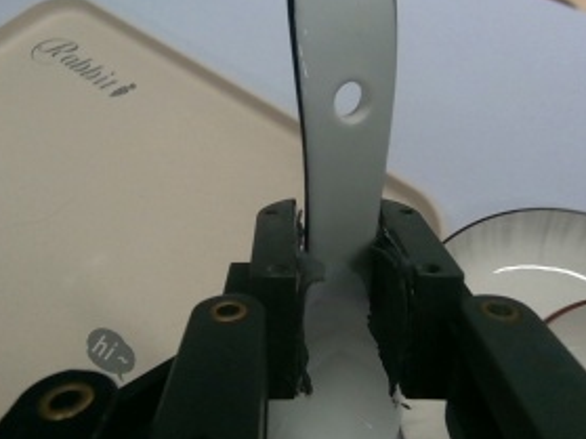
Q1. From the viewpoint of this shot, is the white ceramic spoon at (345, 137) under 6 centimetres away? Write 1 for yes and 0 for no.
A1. 0

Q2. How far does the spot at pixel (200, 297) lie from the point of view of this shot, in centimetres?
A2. about 26.1 centimetres

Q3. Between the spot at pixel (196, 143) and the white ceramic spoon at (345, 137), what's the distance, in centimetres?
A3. about 24.3 centimetres

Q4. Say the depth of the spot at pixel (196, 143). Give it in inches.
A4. about 12.3 inches

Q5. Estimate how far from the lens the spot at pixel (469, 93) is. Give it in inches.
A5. about 13.0 inches

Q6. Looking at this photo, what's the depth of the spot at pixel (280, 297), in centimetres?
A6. about 7.6 centimetres

